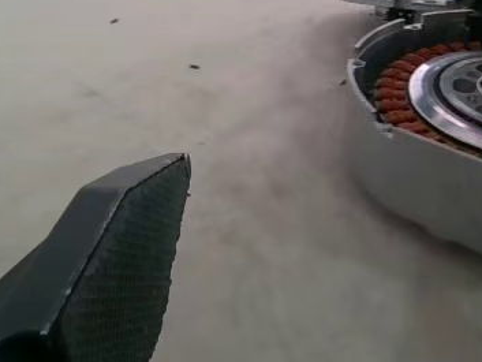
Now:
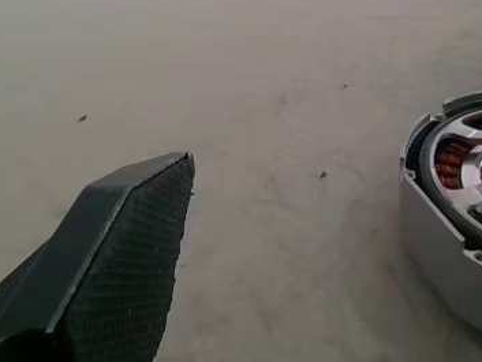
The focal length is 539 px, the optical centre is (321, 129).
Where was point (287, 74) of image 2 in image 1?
[315, 2]
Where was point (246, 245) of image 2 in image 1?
[263, 133]
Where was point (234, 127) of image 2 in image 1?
[260, 40]
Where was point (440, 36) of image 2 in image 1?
out of view
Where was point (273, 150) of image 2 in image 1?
[296, 62]
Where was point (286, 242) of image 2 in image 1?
[301, 134]
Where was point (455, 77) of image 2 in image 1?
out of view
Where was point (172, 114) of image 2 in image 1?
[201, 25]
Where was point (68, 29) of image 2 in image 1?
out of view
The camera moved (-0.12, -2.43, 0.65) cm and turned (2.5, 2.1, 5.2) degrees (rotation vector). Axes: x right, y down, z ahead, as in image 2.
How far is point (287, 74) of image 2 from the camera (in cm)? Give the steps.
In image 1: (315, 2)
Lens distortion: small
Without the rotation = (315, 2) rotated by (-2.5, -2.1, -5.2) degrees = (285, 28)
Parallax in y = 28 - 74 = -46 px
Pixels from centre = 28 - 129 = -101 px
Depth = (focal length × move down - pixels from centre × move ahead) / parallax = (539 × (-2.43) - (-101) × 0.65) / (-46) = (-1309.77 - (-65.65)) / (-46) = -1244.12 / (-46) = 27.0 cm
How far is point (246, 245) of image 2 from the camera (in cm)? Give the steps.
In image 1: (263, 133)
Lens distortion: small
Without the rotation = (263, 133) rotated by (-2.5, -2.1, -5.2) degrees = (245, 163)
Parallax in y = 163 - 245 = -82 px
Pixels from centre = 163 - 129 = 34 px
Depth = (focal length × move down - pixels from centre × move ahead) / parallax = (539 × (-2.43) - 34 × 0.65) / (-82) = (-1309.77 - 22.1) / (-82) = -1331.87 / (-82) = 16.2 cm
